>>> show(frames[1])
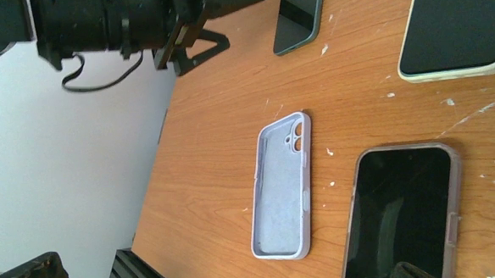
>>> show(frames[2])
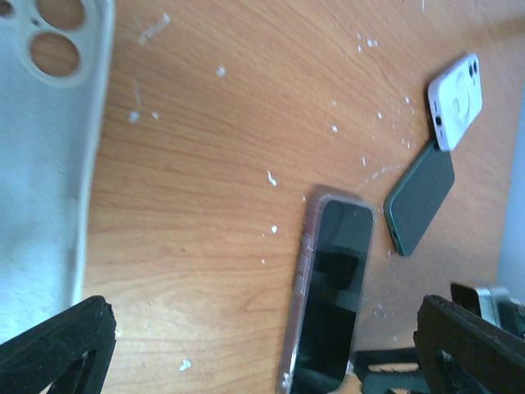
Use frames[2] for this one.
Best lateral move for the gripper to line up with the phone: right.
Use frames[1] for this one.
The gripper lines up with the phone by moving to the right.
